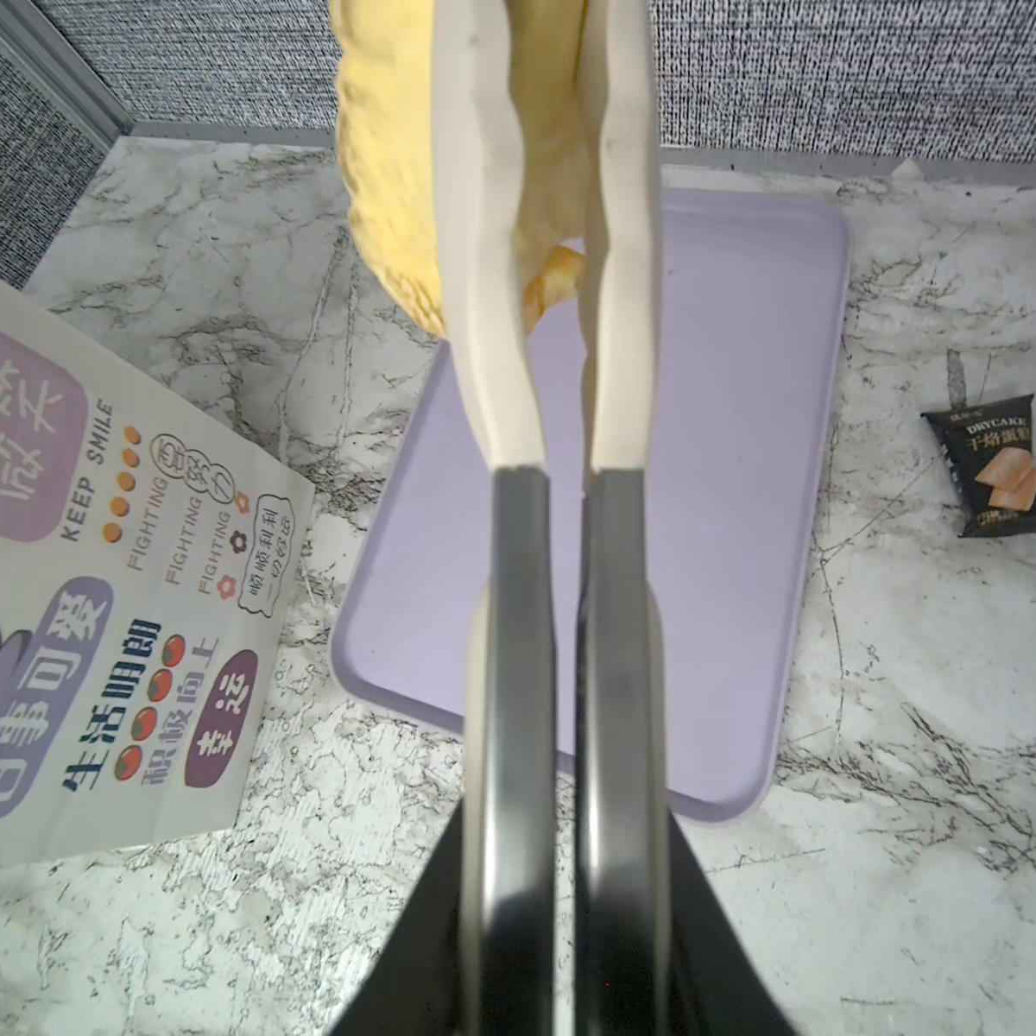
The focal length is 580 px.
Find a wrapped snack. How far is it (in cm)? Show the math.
Location: (1002, 466)
Opposite edges: (982, 405), (1022, 532)
Size in the image = sqrt((1022 - 982)^2 + (532 - 405)^2) = 133 px
Real size ≈ 6.8 cm
Distance from the camera = focal length * real size / size in the image = 580 * 6.8 / 133 = 29.7 cm
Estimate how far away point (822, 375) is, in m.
0.37
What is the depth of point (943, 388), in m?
0.35
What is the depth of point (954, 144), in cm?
41.8
